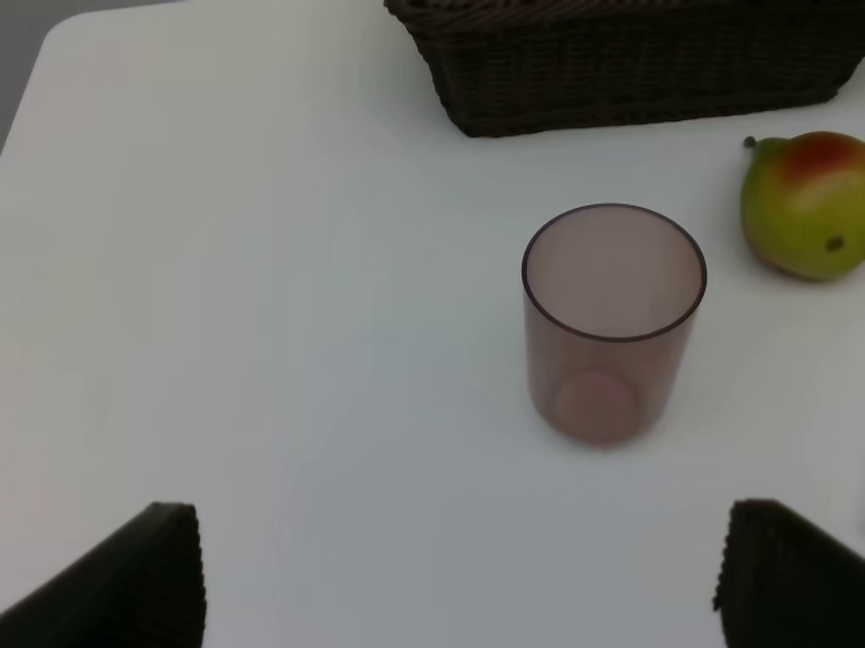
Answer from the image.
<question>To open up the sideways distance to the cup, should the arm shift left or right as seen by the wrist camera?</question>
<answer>Left.</answer>
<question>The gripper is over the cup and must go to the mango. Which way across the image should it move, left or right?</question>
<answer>Right.</answer>
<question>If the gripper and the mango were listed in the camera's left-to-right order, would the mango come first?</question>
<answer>No.</answer>
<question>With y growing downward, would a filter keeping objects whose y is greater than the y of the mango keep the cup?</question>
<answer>Yes.</answer>
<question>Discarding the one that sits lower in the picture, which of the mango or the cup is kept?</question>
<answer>The mango.</answer>
